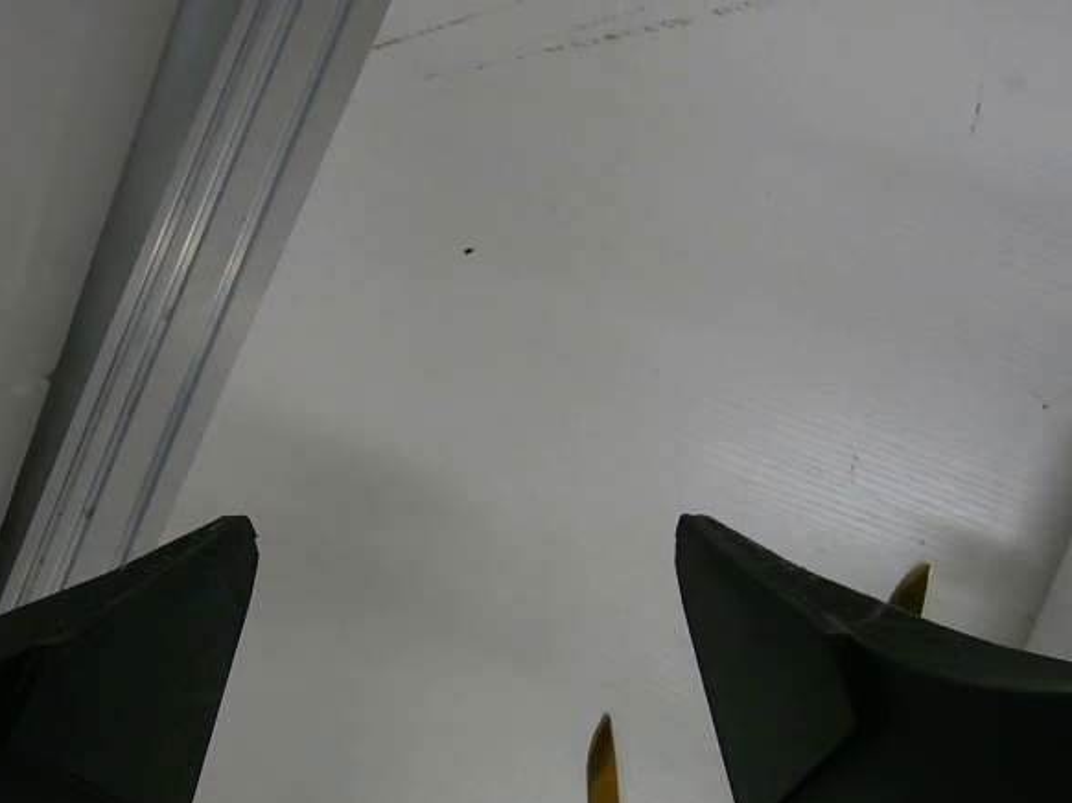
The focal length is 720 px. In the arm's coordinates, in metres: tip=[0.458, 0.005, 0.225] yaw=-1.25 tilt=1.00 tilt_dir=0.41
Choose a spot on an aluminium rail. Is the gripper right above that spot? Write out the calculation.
Aluminium rail: at (170, 314)
Going straight down, the gripper lands at: (532, 527)
Gap right in the picture ≈ -0.209 m
Gap up in the picture ≈ 0.123 m
Picture right, in the arm's axes = (cos(yaw), sin(yaw)) = (cos(-1.25), sin(-1.25)) = (0.315, -0.949)
Picture up, in the arm's axes = (-sin(yaw), cos(yaw)) = (0.949, 0.315)
Move = gap right × picture right + gap up × picture up = -0.209 × (0.315, -0.949) + 0.123 × (0.949, 0.315) = (0.051, 0.237) m
Target = tip + move = (0.458, 0.005) + (0.051, 0.237) = (0.509, 0.242) m
Length of the move = √(0.051² + 0.237²) = 0.242 m
Lined up (within 0.02 m)? 0.242 ≥ 0.02, so no
